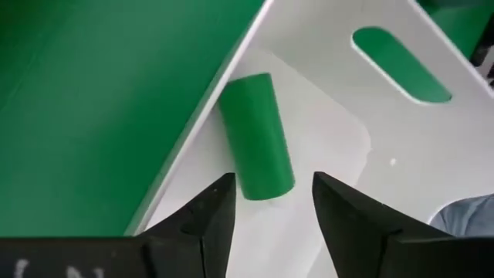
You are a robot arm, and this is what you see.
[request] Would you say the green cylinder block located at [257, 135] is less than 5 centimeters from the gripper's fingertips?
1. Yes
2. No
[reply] 1
